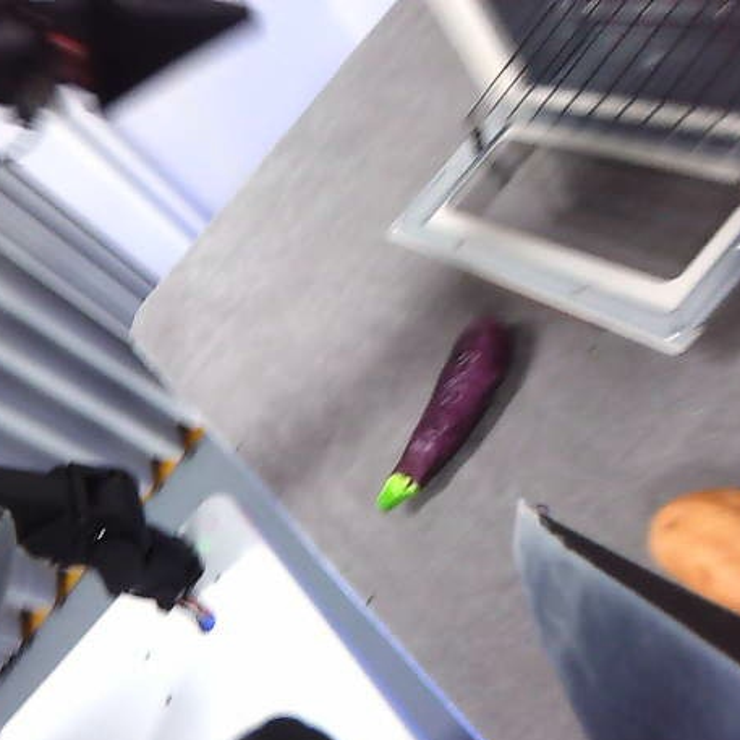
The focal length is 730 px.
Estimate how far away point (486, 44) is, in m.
0.618
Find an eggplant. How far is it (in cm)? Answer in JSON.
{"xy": [455, 407], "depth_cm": 53.9}
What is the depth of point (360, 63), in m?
0.918
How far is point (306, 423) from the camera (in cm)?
66.8
